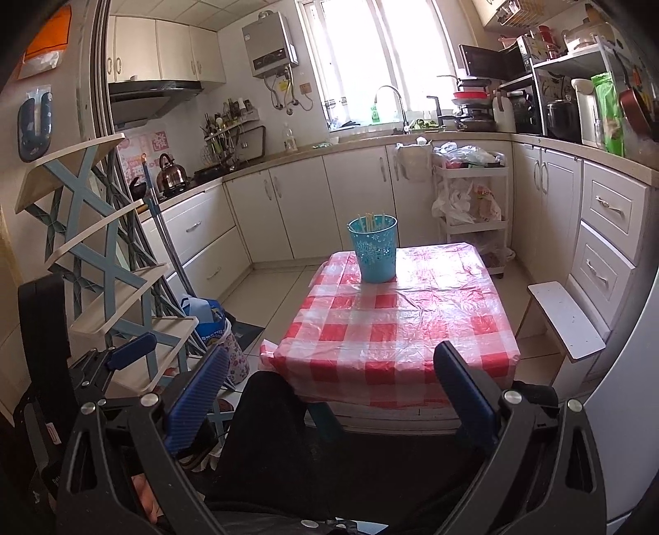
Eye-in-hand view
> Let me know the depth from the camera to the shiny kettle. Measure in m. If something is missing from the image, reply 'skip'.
Seen from the camera, the shiny kettle lies at a depth of 1.41 metres.
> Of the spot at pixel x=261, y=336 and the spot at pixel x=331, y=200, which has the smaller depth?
Of the spot at pixel x=261, y=336 and the spot at pixel x=331, y=200, nearest the camera position is the spot at pixel x=261, y=336.
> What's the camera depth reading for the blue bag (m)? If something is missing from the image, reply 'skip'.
Along the camera's viewing axis, the blue bag is 0.90 metres out.
